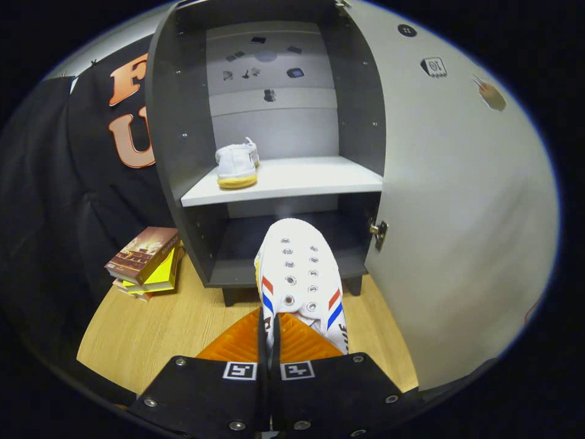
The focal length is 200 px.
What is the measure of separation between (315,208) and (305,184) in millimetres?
290

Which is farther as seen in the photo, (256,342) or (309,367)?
(256,342)

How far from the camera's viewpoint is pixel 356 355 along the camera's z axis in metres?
0.068

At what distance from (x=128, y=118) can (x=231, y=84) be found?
16.92 inches

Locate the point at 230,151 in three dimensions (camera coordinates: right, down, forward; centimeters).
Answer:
(-9.1, -11.9, 27.4)

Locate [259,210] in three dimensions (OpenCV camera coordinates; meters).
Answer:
(-0.094, -0.032, 0.572)

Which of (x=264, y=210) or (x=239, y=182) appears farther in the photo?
(x=264, y=210)

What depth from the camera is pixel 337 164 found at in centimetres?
41.8

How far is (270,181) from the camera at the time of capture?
0.326 meters

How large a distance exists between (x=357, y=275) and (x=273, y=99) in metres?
0.521

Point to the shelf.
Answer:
(301,177)

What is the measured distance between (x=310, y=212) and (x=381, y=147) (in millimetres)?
325

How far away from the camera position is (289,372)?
59 mm

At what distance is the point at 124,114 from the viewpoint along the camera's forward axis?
421 millimetres

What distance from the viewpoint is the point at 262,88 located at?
404mm

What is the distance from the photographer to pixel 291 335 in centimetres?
10.0

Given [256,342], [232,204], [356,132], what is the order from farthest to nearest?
[232,204] → [356,132] → [256,342]

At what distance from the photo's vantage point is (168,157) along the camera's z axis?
0.244m
